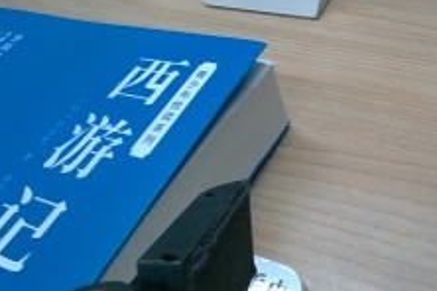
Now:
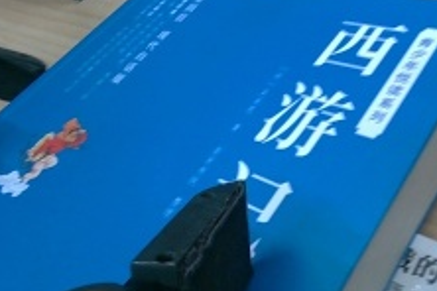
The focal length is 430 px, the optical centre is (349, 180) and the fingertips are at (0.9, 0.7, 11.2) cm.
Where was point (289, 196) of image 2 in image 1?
[63, 213]
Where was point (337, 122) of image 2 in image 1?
[115, 146]
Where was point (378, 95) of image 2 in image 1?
[154, 121]
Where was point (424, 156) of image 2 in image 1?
[188, 170]
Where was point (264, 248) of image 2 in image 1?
[33, 260]
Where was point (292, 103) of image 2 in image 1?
[81, 131]
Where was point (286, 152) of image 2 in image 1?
[68, 175]
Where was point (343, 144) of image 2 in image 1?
[117, 165]
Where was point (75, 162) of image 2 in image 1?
out of view
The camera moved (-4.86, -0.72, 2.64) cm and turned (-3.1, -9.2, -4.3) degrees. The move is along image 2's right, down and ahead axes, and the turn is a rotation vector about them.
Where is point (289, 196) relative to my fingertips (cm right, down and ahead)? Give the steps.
Same point in image 1: (63, 213)
Lens distortion: small
Without the rotation = (63, 213) rotated by (3.1, 9.2, 4.3) degrees = (153, 171)
Disparity in x = 153 − 289 = -136 px
Pixels from centre = 153 − 349 = -196 px
Depth = (focal length × move right − pixels from centre × move ahead) ÷ disparity = (430 × (-4.86) − (-196) × 2.64) ÷ (-136) = (-2089.8 − (-517.44)) ÷ (-136) = -1572.36 ÷ (-136) = 11.6 cm
Right of the camera = (x − centre x) × depth ÷ focal length = (289 − 349) × 11.6 ÷ 430 = -1.6 cm
Down from the camera = (y − centre y) × depth ÷ focal length = (196 − 180) × 11.6 ÷ 430 = 0.4 cm
From the fingertips = (right, down, depth) − fingertips = (-1.6, 0.4, 11.6) − (0.9, 0.7, 11.2) = (-2.5, -0.3, 0.4) cm
Would closing now pinch that exact spot? maybe
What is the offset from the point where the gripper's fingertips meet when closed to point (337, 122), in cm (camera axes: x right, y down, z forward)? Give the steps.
Same point in image 1: (115, 146)
Lens distortion: small
Without the rotation = (115, 146) rotated by (3.1, 9.2, 4.3) degrees = (200, 112)
Disparity in x = 200 − 337 = -137 px
Pixels from centre = 200 − 349 = -149 px
Depth = (focal length × move right − pixels from centre × move ahead) ÷ disparity = (430 × (-4.86) − (-149) × 2.64) ÷ (-137) = (-2089.8 − (-393.36)) ÷ (-137) = -1696.44 ÷ (-137) = 12.4 cm
Right of the camera = (x − centre x) × depth ÷ focal length = (337 − 349) × 12.4 ÷ 430 = -0.3 cm
Down from the camera = (y − centre y) × depth ÷ focal length = (122 − 180) × 12.4 ÷ 430 = -1.7 cm
From the fingertips = (right, down, depth) − fingertips = (-0.3, -1.7, 12.4) − (0.9, 0.7, 11.2) = (-1.2, -2.4, 1.2) cm
Would closing now pinch that exact spot? no
